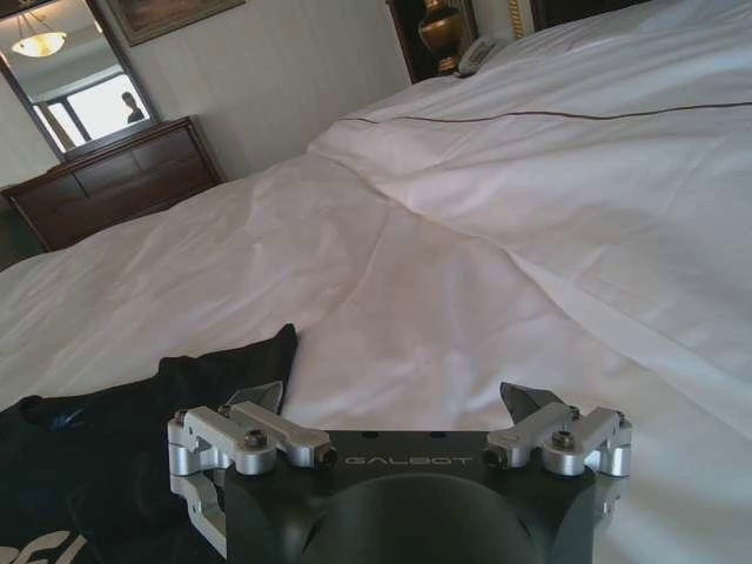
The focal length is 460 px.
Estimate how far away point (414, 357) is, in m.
0.352
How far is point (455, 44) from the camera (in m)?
2.197
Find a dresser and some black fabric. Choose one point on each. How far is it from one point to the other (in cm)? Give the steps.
Dresser: at (136, 176), depth ≈ 279.4 cm
Black fabric: at (85, 467), depth ≈ 38.6 cm
Offset in the image plane ≈ 144.6 cm
Depth offset = 279.4 - 38.6 = 240.8 cm
Total distance = √(offset in the image plane² + depth offset²) = √(144.6² + 240.8²) = 280.9 cm
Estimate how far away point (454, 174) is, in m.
0.542
